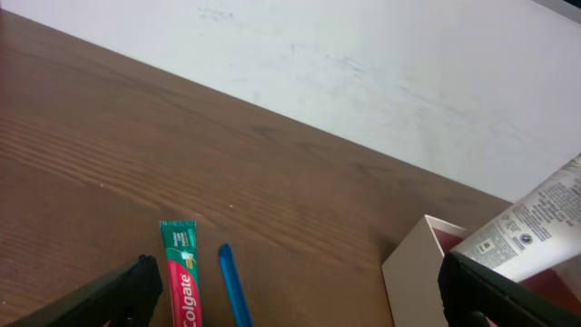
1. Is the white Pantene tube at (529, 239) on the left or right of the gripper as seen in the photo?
right
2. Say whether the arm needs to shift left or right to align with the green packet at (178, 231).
left
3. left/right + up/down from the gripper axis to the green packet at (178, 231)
0.110 metres left, 0.110 metres down
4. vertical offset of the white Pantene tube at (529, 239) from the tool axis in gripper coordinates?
0.089 metres down
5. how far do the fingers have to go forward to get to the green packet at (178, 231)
0.155 metres
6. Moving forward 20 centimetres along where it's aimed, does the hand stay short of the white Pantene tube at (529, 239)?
no
